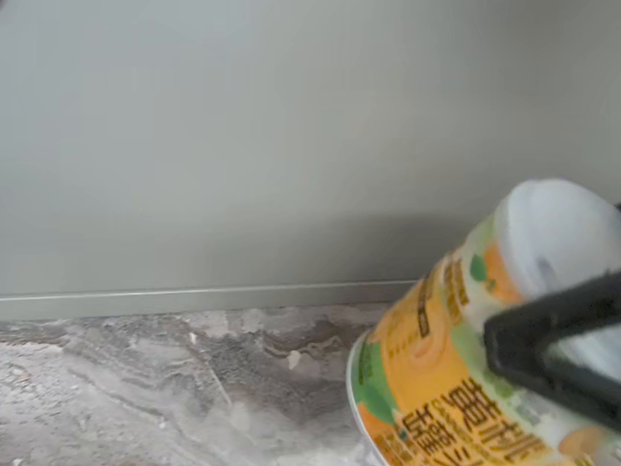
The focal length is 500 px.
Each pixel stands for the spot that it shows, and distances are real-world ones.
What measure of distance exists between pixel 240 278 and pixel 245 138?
0.10 meters

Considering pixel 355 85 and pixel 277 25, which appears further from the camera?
pixel 355 85

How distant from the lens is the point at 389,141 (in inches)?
9.61

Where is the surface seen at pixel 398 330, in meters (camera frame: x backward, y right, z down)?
(-0.179, 0.030, 0.033)

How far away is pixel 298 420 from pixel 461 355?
146 millimetres

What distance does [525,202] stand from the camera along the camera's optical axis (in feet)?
0.52

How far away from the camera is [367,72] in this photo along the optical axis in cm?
21.2

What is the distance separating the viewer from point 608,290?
122 mm

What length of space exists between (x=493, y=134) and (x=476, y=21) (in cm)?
6.3

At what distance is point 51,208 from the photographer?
20.9 centimetres

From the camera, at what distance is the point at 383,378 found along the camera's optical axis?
0.18m

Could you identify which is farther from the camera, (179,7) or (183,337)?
(183,337)

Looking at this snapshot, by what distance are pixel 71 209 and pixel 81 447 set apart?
4.33 inches

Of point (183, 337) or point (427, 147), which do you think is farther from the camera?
point (183, 337)

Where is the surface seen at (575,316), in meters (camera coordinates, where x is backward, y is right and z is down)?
(-0.128, 0.061, 0.020)

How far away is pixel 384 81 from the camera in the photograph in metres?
0.22

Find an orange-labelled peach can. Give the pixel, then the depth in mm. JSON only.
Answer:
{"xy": [447, 377], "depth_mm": 157}

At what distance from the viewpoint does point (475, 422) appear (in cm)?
15.3
